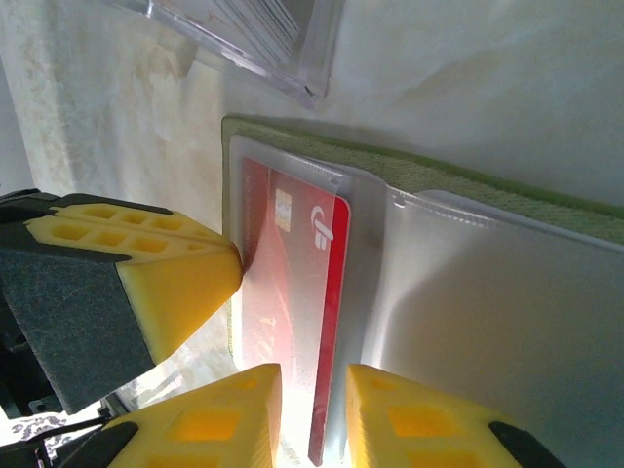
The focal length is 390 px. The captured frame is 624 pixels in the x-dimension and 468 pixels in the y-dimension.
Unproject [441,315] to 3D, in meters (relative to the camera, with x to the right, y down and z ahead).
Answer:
(0.031, 0.018, 0.091)

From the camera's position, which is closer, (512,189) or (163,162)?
(512,189)

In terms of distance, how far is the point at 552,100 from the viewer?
6.5cm

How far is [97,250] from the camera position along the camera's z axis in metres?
0.11

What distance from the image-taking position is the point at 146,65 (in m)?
0.18

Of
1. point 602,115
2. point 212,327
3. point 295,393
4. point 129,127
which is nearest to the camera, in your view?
point 602,115

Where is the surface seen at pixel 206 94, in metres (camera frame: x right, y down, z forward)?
(-0.041, -0.055, 0.146)

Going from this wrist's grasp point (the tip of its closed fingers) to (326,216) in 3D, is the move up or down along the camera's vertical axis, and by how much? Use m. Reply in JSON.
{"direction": "up", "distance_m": 0.040}

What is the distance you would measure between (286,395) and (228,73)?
110 millimetres

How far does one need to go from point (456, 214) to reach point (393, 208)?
1.6cm

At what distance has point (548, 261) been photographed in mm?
71

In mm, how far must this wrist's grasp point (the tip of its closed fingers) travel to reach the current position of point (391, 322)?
25

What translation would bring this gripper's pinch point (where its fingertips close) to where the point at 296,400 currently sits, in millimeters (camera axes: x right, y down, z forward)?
(-5, 15, 25)

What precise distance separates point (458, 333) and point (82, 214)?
124 millimetres

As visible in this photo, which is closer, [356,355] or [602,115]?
[602,115]

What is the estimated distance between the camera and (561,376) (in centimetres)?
7.4

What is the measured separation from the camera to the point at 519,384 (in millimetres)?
80

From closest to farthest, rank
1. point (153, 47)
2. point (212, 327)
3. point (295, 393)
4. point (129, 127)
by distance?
point (295, 393) → point (153, 47) → point (212, 327) → point (129, 127)

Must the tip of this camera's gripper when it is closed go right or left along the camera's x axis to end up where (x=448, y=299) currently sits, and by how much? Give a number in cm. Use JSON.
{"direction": "right", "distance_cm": 3.1}

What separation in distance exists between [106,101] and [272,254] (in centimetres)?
18.9

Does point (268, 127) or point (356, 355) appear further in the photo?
point (268, 127)

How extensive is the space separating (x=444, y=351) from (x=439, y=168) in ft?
0.14

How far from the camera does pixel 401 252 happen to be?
92 millimetres

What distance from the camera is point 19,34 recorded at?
0.38 meters

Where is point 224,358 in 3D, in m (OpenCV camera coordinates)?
(-0.043, 0.059, 0.189)

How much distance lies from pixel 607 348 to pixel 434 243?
36 mm

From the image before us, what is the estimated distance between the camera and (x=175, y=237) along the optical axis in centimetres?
12.9
